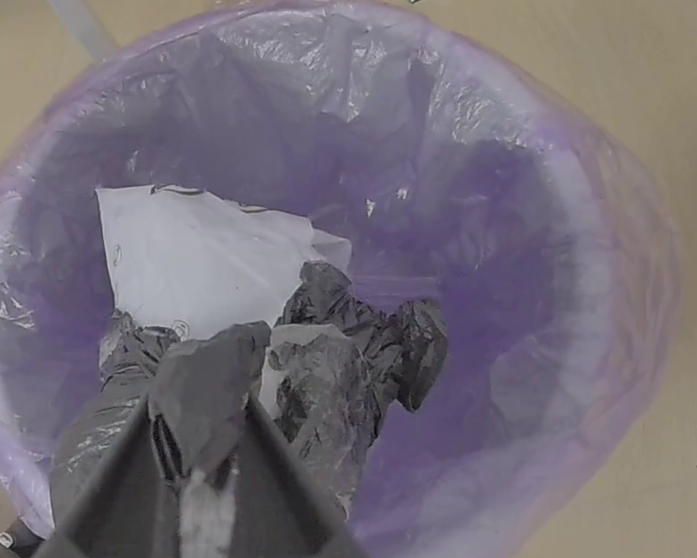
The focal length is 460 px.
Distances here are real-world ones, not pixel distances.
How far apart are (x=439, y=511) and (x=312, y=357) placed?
8.1 cm

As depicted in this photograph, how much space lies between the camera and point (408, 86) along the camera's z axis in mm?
167

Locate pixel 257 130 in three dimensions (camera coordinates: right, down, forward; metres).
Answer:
(-0.038, -0.064, 0.192)

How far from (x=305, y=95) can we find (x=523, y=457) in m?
0.148

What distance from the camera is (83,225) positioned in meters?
0.183

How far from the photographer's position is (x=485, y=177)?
172 mm

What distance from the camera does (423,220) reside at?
206 millimetres

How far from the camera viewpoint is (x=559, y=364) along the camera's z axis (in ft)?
0.473

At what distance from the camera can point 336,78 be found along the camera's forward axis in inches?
6.75

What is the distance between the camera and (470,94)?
0.160m

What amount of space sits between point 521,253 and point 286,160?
10.4 cm

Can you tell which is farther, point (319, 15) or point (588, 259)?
point (319, 15)

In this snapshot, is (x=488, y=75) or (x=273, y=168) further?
(x=273, y=168)

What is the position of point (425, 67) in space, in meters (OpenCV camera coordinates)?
(0.032, -0.075, 0.162)

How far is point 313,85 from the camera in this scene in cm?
17.5

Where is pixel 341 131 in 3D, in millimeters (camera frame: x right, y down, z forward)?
(-1, -59, 187)

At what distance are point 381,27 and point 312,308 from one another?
0.112 m

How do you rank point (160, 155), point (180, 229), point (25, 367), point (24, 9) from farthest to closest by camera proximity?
point (24, 9) > point (160, 155) > point (25, 367) > point (180, 229)

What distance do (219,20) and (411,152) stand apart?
0.099 metres

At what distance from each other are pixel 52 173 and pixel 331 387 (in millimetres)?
150

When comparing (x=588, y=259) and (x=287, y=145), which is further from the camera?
(x=287, y=145)

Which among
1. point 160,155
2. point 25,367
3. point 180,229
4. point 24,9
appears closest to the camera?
point 180,229

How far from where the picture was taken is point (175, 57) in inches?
6.79
